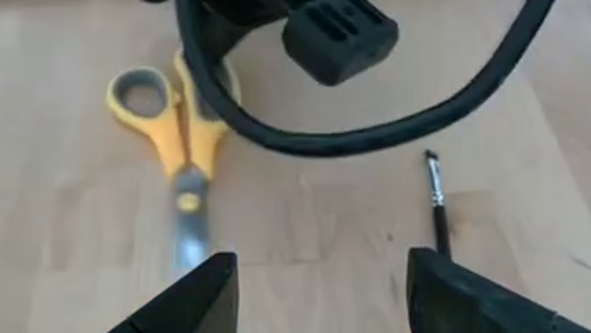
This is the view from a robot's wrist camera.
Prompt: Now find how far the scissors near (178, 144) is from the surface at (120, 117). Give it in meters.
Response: 0.042

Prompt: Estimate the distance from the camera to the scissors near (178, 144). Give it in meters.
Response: 0.298

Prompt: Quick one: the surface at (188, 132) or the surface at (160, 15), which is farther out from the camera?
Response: surface at (160, 15)

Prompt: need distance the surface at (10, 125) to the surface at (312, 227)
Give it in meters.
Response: 0.191

